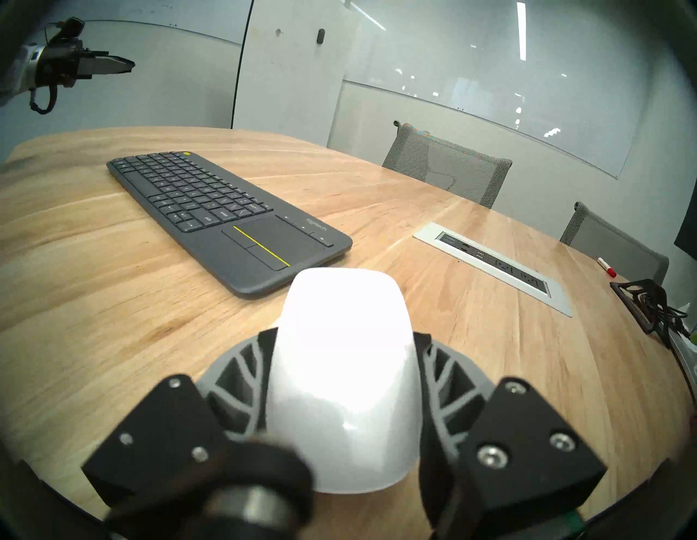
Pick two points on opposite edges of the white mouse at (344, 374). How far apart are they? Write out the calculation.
Physical span ≈ 8.9 cm
Opposite edges: (341, 493), (347, 268)
Apparent span = √((347 − 341)² + (493 − 268)²) = 225 px
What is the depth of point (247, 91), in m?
1.834
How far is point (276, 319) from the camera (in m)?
0.179
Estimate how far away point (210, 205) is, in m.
0.265
